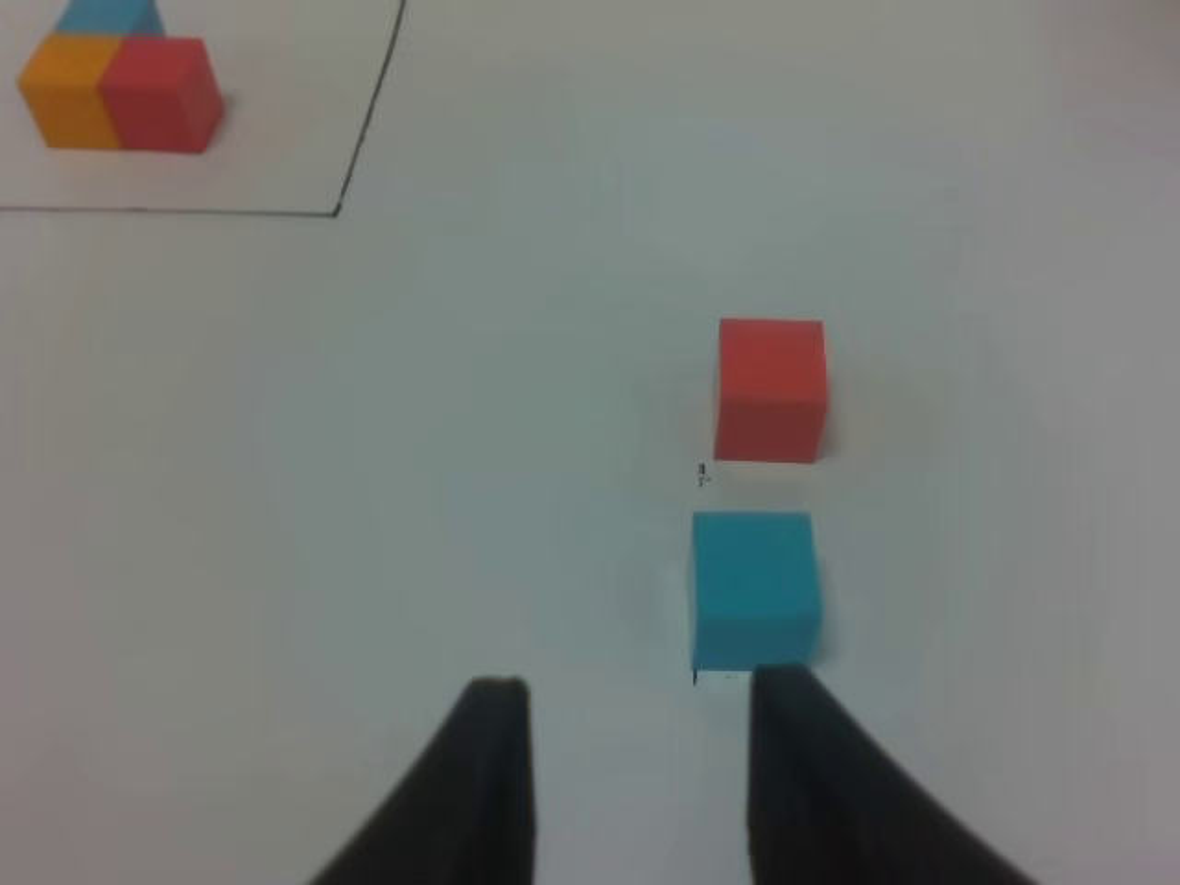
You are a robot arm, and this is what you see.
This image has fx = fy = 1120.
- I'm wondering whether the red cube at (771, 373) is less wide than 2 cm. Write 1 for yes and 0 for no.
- 0
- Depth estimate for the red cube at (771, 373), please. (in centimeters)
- 41.9 cm from the camera.
